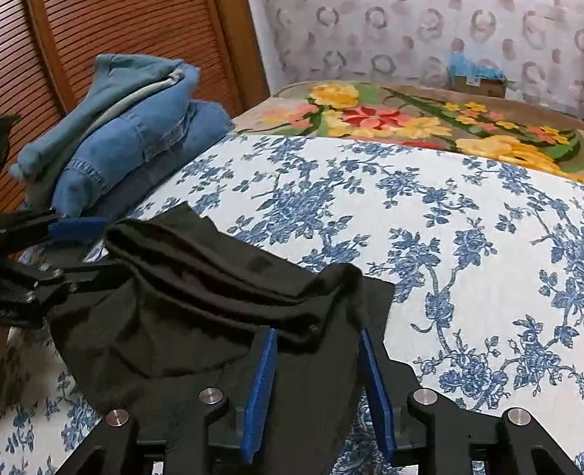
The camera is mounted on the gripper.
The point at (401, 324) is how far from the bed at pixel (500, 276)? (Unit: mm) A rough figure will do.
73 millimeters
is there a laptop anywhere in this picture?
no, there's no laptop in view.
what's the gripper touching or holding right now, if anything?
it looks like it's touching a dark, crumpled piece of cloth.
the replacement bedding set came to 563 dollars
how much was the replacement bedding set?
563 dollars
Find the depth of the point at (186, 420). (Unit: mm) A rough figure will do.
72 millimeters
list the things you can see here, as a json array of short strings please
["dark crumpled cloth", "white sheet with blue floral print", "stack of folded blue clothes", "fabric with yellow and red flowers", "brown slatted panels", "pale patterned backdrop", "black gripper parts"]
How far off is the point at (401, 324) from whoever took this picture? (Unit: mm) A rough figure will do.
165 millimeters
